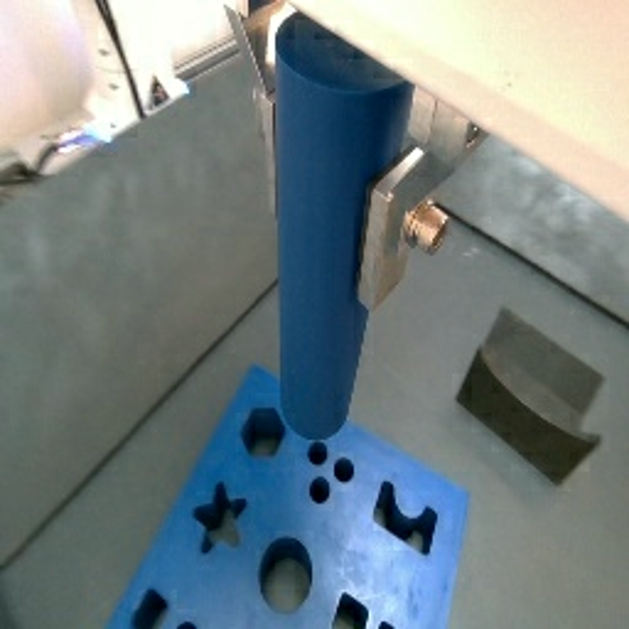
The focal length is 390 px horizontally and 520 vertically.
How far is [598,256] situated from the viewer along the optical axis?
0.510 metres

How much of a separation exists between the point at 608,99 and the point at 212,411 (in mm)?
418

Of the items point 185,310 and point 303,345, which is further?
point 185,310

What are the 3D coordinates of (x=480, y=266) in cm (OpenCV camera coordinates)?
(25.1, -5.5, 55.5)

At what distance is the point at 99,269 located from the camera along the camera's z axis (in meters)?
0.399

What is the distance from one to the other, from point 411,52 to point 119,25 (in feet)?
1.862

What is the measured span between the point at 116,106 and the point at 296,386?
50.5 centimetres

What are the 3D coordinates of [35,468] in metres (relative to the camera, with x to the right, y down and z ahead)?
(-0.259, 0.108, 0.363)

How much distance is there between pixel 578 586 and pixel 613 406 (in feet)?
0.582

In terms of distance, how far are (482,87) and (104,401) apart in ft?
1.389

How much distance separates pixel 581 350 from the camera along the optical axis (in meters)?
0.483

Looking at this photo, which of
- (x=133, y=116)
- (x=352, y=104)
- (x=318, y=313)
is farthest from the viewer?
(x=133, y=116)

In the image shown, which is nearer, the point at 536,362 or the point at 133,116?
the point at 536,362

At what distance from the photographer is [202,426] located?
426 mm

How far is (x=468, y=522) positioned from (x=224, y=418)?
0.828 feet

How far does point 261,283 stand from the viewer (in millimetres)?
513

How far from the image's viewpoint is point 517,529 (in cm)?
37.5

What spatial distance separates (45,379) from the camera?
0.369 meters

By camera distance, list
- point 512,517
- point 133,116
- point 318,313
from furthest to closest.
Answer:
point 133,116, point 512,517, point 318,313

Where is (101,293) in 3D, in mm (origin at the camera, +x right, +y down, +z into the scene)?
(-215, -19, 400)

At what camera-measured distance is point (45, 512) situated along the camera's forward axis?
0.368 m

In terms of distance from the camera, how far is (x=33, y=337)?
364 millimetres

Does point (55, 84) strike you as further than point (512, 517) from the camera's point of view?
Yes
